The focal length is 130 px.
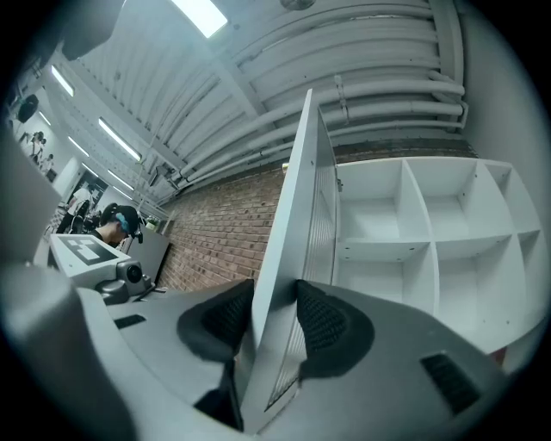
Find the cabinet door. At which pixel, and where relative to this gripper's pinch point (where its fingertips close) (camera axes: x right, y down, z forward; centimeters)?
(293, 207), offset (2.2, -6.3, 0.1)

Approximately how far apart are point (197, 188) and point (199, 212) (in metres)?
0.814

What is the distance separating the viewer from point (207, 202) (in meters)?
1.564

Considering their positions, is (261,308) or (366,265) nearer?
(261,308)

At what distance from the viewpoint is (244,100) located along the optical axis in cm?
88.0

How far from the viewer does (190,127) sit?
1.372 meters

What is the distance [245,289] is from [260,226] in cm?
83.4

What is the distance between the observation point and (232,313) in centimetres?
6.9

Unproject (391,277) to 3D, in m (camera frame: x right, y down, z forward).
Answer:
(0.438, 0.222, 0.371)

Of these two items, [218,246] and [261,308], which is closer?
[261,308]

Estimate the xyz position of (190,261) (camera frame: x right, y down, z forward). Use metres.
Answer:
(-0.843, 0.425, 1.140)

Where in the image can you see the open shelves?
[413,232]

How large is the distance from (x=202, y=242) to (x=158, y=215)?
1426 mm

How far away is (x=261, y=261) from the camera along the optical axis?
77.2 cm

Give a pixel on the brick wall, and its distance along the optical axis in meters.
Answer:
(219, 229), 1.132 meters

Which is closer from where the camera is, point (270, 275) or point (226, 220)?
point (270, 275)

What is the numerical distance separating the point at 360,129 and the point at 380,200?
62.0 cm

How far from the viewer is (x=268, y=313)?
0.079 m

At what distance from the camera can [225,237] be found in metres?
1.043

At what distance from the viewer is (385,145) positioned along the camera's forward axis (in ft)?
2.395
